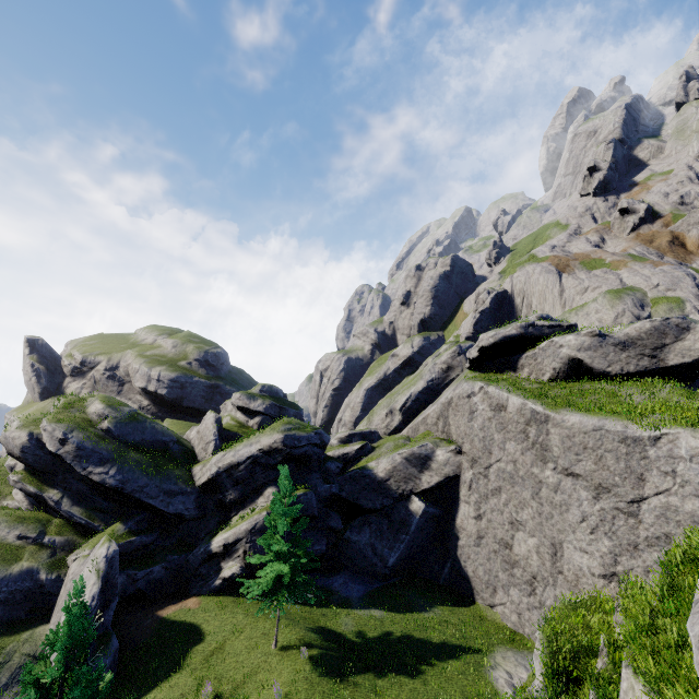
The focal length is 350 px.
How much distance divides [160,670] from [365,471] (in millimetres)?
19206

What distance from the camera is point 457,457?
105 feet

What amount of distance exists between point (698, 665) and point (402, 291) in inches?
2959

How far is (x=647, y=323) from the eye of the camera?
92.0 ft

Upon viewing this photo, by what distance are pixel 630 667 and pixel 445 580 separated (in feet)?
74.4

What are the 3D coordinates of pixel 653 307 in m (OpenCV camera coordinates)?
(34.35, -4.75, 39.47)

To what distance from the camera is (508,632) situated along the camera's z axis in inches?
953

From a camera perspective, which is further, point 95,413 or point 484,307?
point 484,307

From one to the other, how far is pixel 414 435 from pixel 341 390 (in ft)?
110

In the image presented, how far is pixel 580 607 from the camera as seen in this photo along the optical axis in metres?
17.3

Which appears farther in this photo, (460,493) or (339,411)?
(339,411)

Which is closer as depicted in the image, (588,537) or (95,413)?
(588,537)

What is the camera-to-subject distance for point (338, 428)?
65.8 metres

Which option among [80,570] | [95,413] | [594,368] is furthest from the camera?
[95,413]

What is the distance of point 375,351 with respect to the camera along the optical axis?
3024 inches

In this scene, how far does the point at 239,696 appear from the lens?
1878cm

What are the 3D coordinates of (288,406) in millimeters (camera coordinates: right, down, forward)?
(-7279, 6885, 41969)

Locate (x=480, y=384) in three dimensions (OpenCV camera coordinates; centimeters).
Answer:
(1142, 311, 3059)

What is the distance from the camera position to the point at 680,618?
36.8ft

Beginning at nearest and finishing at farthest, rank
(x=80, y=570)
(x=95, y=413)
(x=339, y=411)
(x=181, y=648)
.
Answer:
(x=181, y=648), (x=80, y=570), (x=95, y=413), (x=339, y=411)

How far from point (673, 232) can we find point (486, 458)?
5508cm

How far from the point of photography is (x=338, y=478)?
109 ft

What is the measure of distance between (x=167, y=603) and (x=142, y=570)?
3136 millimetres
